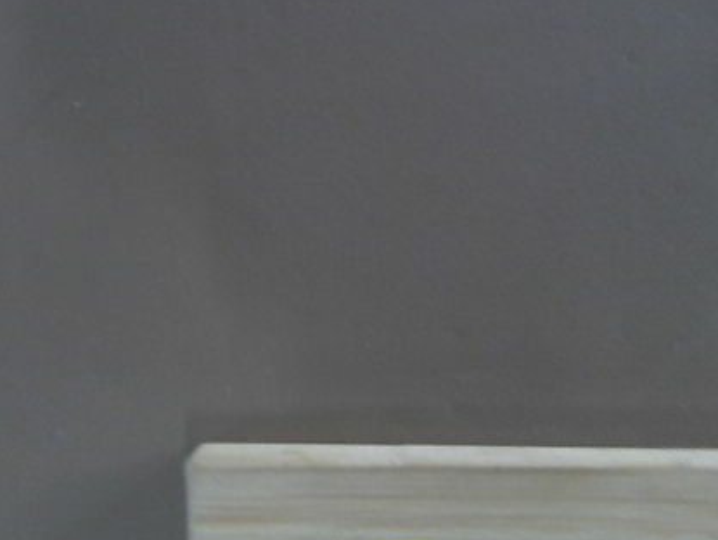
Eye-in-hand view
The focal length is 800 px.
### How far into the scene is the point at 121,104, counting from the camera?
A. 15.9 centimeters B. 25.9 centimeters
B. 25.9 centimeters

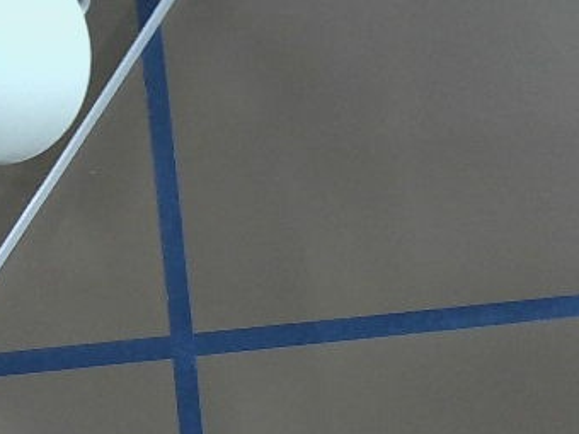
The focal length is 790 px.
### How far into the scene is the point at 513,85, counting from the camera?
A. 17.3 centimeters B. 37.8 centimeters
B. 37.8 centimeters

